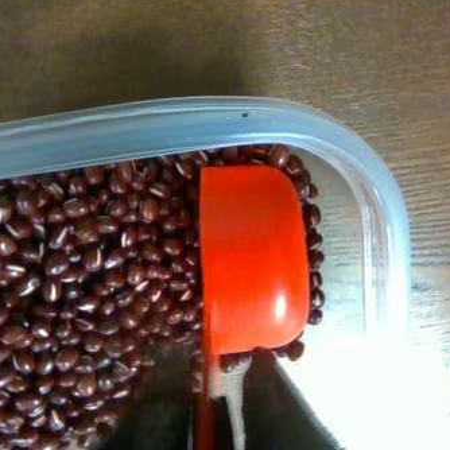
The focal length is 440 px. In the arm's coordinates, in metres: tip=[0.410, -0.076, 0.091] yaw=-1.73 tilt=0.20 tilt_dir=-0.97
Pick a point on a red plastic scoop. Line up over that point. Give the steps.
Red plastic scoop: pixel (251, 225)
Where the gripper would land: (200, 267)
Offset right in the image ≈ 0.013 m
Offset up in the image ≈ 0.018 m
Image right, in the arm's axes = (cos(yaw), sin(yaw)) = (cos(-1.73), sin(-1.73)) = (-0.159, -0.987)
Image up, in the arm's axes = (-sin(yaw), cos(yaw)) = (0.987, -0.159)
Move = offset right × image right + offset up × image up = 0.013 × (-0.159, -0.987) + 0.018 × (0.987, -0.159) = (0.016, -0.016) m
Goal = tip + move = (0.410, -0.076) + (0.016, -0.016) = (0.426, -0.092) m
Length of the move = √(0.016² + (-0.016)²) = 0.023 m
Lined up before moving (within 0.02 m)? 0.023 ≥ 0.02, so no
